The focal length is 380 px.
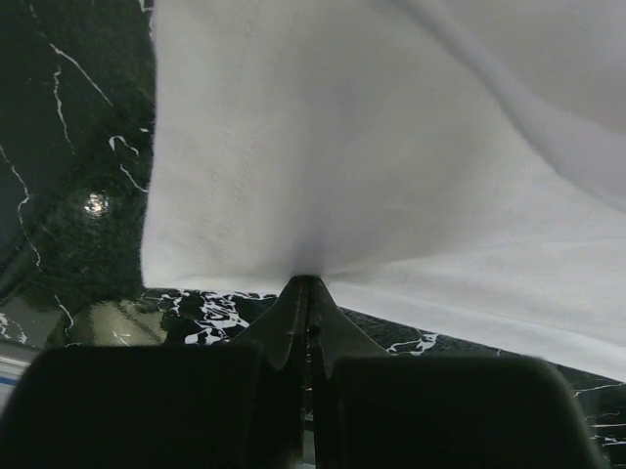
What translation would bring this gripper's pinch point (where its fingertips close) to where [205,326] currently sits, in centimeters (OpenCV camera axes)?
(-5.4, 2.6, 4.6)

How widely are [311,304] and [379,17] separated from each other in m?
0.075

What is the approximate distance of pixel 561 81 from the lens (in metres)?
0.080

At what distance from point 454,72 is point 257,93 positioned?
0.045 meters

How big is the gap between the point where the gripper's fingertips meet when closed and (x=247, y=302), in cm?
3.6

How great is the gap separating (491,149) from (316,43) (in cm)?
5.0

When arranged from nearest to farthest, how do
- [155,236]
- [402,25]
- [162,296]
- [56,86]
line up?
[402,25], [56,86], [155,236], [162,296]

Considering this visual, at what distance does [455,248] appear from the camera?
12.2cm

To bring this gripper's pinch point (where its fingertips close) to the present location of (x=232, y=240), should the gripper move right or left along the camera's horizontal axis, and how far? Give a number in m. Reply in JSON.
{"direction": "left", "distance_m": 0.026}

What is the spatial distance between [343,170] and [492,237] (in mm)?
52

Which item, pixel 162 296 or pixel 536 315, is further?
pixel 162 296

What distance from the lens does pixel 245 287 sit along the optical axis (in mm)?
149

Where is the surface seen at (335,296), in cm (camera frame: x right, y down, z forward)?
(0.8, 2.3, 14.9)

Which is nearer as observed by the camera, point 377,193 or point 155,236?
point 377,193

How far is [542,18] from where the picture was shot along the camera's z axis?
72 millimetres

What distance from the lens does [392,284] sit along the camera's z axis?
139 millimetres

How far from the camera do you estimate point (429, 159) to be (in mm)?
100

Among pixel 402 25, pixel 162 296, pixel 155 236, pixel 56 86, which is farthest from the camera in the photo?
pixel 162 296

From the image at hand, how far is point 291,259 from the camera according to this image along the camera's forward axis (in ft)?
0.439

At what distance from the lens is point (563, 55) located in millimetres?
76

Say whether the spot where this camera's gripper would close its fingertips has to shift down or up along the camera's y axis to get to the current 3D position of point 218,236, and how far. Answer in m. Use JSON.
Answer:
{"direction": "up", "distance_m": 0.020}

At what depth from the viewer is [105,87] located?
9.6 centimetres

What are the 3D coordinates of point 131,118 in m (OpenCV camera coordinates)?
(-0.049, -0.032, 0.102)

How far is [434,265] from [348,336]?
0.053 metres

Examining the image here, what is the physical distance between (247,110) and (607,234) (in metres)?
0.109

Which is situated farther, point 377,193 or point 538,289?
point 538,289

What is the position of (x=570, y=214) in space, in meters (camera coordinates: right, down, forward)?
(0.072, -0.007, 0.107)
